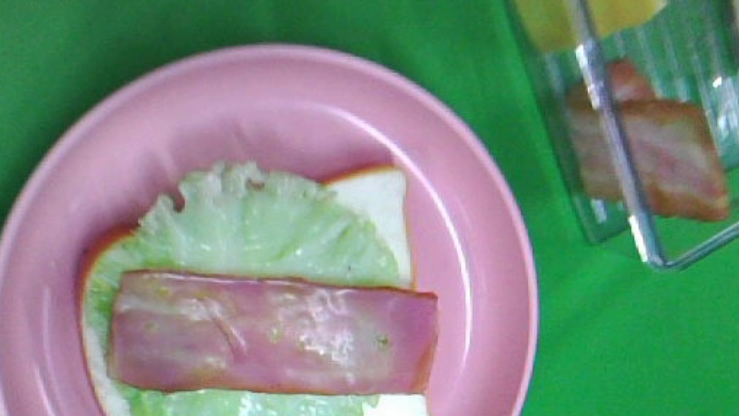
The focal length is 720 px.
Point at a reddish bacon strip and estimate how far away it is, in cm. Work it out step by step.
Location: (186, 332)
Opposite edges: (111, 328), (433, 347)
Size in the image = sqrt((433 - 111)^2 + (347 - 328)^2) = 323 px
Real size: about 12.4 cm
Distance from the camera = focal length * real size / size in the image = 720 * 12.4 / 323 = 27.6 cm
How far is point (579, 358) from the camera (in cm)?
33.9
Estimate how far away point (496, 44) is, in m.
0.298
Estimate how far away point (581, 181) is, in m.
0.313
